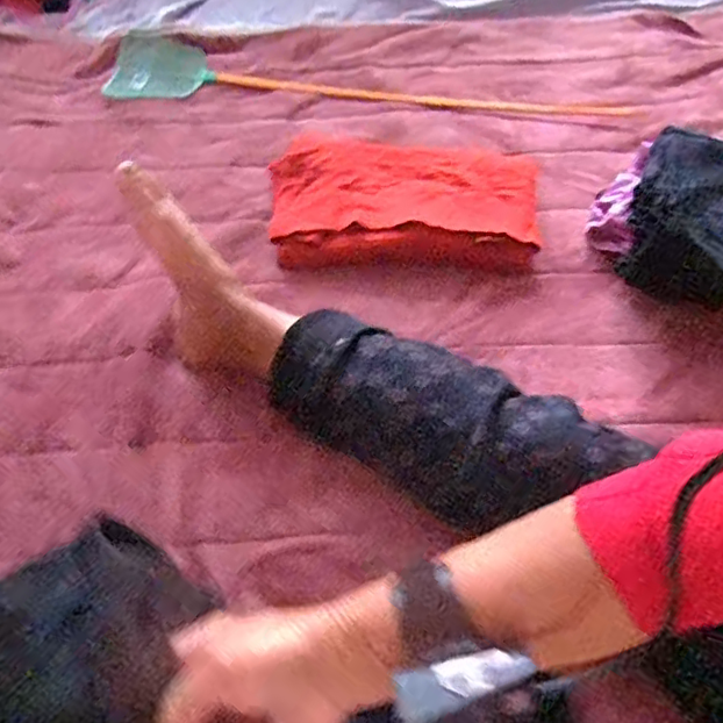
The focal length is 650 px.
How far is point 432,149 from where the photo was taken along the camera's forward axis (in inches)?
33.72

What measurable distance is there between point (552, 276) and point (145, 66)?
0.67 meters

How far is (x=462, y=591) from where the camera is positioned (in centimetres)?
35.0

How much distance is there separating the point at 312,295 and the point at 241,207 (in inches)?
6.09

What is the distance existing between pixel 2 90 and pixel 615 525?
1.00m

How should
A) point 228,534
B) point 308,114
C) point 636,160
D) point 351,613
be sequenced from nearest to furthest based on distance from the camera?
point 351,613 → point 228,534 → point 636,160 → point 308,114

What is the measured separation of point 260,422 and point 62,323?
0.864 ft

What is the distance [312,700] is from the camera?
352mm

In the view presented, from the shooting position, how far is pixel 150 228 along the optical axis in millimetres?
623

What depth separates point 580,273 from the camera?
0.76 meters

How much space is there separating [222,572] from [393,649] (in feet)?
0.89

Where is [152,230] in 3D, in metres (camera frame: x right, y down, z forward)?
(-0.200, -0.125, 0.624)

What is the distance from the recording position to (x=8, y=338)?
71.2cm

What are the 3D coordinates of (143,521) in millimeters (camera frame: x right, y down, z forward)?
(-201, 147, 599)

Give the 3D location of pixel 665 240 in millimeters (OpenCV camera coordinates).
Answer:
(337, -135, 721)

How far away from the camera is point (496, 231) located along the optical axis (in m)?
0.75

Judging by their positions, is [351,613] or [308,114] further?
[308,114]

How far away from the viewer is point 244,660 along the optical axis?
0.34 m

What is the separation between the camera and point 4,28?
100.6 cm

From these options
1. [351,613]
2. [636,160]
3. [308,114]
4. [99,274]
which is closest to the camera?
[351,613]

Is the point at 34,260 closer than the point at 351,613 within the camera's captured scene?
No

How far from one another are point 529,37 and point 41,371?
0.84 meters

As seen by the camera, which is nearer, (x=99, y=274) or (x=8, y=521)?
(x=8, y=521)
